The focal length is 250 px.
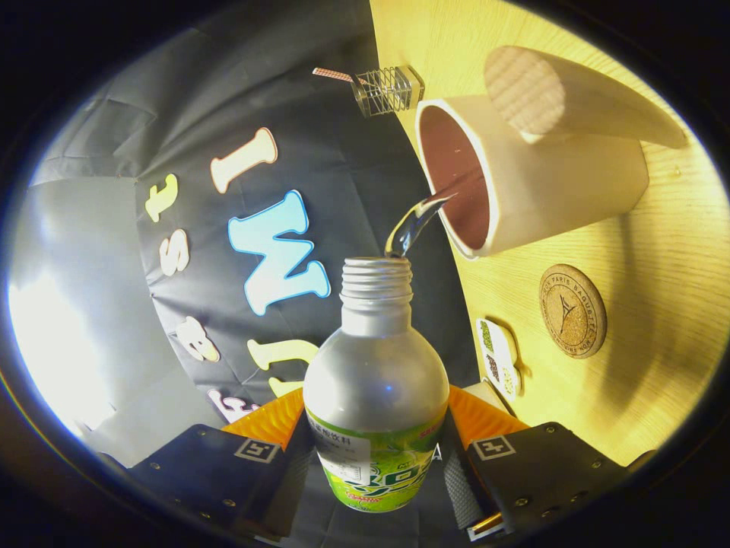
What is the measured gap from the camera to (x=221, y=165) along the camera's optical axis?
0.680 metres

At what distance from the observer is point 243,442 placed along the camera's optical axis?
0.062 metres

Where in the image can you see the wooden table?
[666, 304]

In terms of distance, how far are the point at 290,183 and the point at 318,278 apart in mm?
316

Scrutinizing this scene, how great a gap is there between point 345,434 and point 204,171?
98.7 cm

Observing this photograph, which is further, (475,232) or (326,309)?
(326,309)

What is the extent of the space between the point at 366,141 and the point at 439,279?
0.461 metres

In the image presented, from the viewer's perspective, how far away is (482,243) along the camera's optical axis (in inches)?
3.34

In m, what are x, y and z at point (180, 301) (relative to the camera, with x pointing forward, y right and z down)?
(0.788, -0.736, 0.112)

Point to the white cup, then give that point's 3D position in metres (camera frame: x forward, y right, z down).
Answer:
[552, 190], at (0.055, 0.056, -0.030)

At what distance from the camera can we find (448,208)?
114 mm

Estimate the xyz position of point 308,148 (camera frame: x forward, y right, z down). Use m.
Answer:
(0.616, -0.165, -0.413)

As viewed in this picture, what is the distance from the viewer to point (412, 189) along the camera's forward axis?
578 mm

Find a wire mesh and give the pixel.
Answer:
(388, 90)

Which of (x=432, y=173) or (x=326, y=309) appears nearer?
(x=432, y=173)

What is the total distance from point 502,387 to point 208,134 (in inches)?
49.30

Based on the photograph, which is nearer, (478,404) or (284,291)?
(478,404)

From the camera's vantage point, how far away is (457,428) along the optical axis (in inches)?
3.11

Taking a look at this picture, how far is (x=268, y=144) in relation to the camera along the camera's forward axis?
0.637m

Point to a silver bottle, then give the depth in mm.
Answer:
(376, 380), 83 mm

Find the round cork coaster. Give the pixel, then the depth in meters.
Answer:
[572,310], 0.138 meters

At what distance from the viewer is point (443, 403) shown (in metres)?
0.091
